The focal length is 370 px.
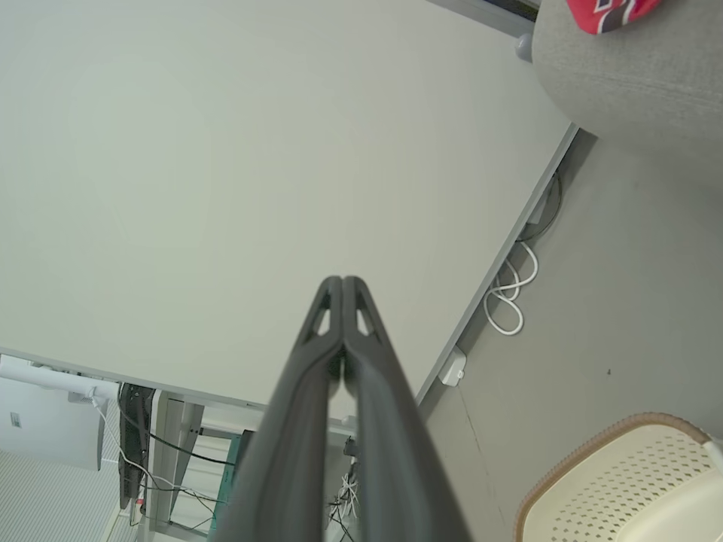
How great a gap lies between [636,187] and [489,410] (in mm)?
529

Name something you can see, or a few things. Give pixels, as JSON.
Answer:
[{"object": "clothing", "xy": [608, 11]}]

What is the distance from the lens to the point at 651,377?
518mm

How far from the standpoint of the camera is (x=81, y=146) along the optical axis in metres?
0.64

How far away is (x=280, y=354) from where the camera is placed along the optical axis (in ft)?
2.98

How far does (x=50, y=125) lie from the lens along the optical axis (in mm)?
611

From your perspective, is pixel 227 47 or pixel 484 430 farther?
pixel 484 430

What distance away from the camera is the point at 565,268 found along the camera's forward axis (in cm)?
72.8

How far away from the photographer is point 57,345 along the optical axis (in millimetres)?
842

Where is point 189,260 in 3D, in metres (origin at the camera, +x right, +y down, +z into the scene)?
(-0.365, -0.021, 0.764)

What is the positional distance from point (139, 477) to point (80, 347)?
2.474ft

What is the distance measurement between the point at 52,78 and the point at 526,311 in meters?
0.99

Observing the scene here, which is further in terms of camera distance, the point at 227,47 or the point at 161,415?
the point at 161,415

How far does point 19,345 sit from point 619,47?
1213 millimetres

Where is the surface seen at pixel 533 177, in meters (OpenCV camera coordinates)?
(0.338, -0.185, 0.738)

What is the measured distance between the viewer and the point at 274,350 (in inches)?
35.42

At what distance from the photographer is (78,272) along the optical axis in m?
0.76

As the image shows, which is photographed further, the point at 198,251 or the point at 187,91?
the point at 198,251
